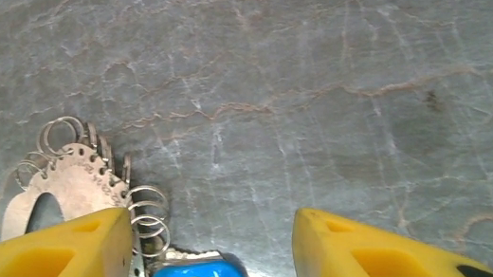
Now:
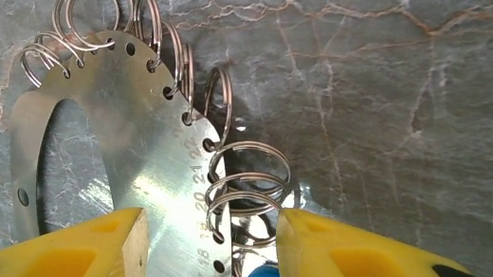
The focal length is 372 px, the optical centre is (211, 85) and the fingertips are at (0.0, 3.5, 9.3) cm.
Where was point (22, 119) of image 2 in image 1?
[12, 216]
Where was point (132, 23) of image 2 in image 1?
[82, 138]
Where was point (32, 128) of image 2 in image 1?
[19, 221]
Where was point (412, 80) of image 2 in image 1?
[209, 140]
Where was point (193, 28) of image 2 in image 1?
[114, 136]
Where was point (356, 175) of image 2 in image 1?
[197, 195]
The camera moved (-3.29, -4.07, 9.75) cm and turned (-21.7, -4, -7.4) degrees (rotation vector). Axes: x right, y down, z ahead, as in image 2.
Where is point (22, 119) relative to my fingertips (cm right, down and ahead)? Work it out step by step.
In image 1: (12, 216)
Lens distortion: small
Without the rotation = (12, 216) rotated by (21.7, 4, 7.4) degrees = (47, 46)
Disparity in y = 46 - 119 = -73 px
Pixels from centre = 46 - 85 = -39 px
Depth = (focal length * move down - pixels from centre * move ahead) / disparity = (372 * (-4.07) - (-39) * 9.75) / (-73) = (-1514.04 - (-380.25)) / (-73) = -1133.79 / (-73) = 15.5 cm
Right of the camera = (x - centre x) * depth / focal length = (22 - 211) * 15.5 / 372 = -7.9 cm
Down from the camera = (y - centre y) * depth / focal length = (119 - 85) * 15.5 / 372 = 1.4 cm
Offset = (right, down, depth) - fingertips = (-7.9, 1.4, 15.5) - (0.0, 3.5, 9.3) = (-7.9, -2.1, 6.2) cm
Would closing now pinch that exact spot? no
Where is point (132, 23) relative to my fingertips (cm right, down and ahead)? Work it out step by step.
In image 1: (82, 138)
Lens distortion: small
Without the rotation = (82, 138) rotated by (21.7, 4, 7.4) degrees = (111, -20)
Disparity in y = -20 - 23 = -43 px
Pixels from centre = -20 - 85 = -105 px
Depth = (focal length * move down - pixels from centre * move ahead) / disparity = (372 * (-4.07) - (-105) * 9.75) / (-43) = (-1514.04 - (-1023.75)) / (-43) = -490.29 / (-43) = 11.4 cm
Right of the camera = (x - centre x) * depth / focal length = (132 - 211) * 11.4 / 372 = -2.4 cm
Down from the camera = (y - centre y) * depth / focal length = (23 - 85) * 11.4 / 372 = -1.9 cm
Offset = (right, down, depth) - fingertips = (-2.4, -1.9, 11.4) - (0.0, 3.5, 9.3) = (-2.4, -5.4, 2.1) cm
Would closing now pinch that exact spot? no
